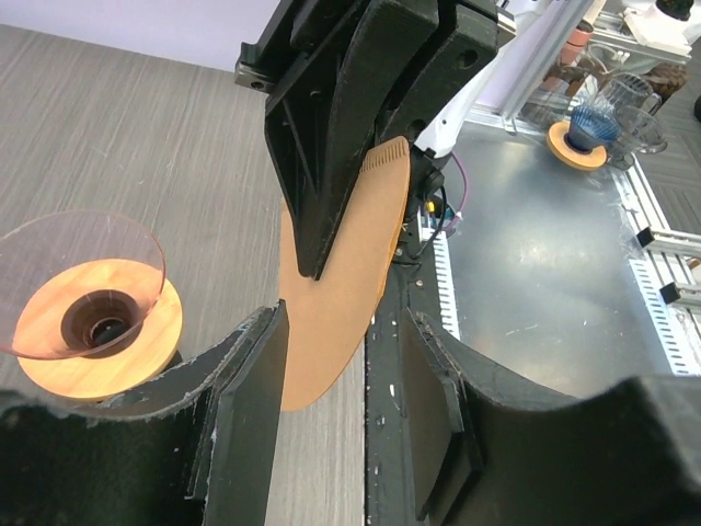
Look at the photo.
Estimate the true distance between point [368, 243] and point [152, 46]. Give it in centimeters. Tell me briefly.
Around 76.8 cm.
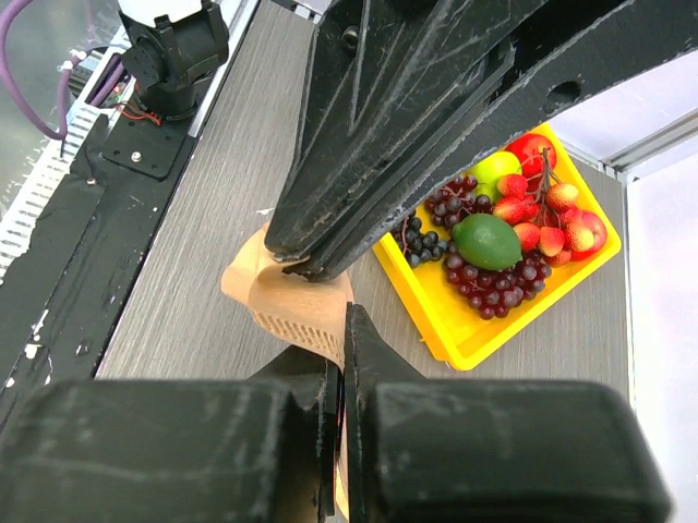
Estimate the true distance between point [24, 233] and point [433, 265]. Give it in centimeters. Tell me briefly.
Around 45.5 cm.
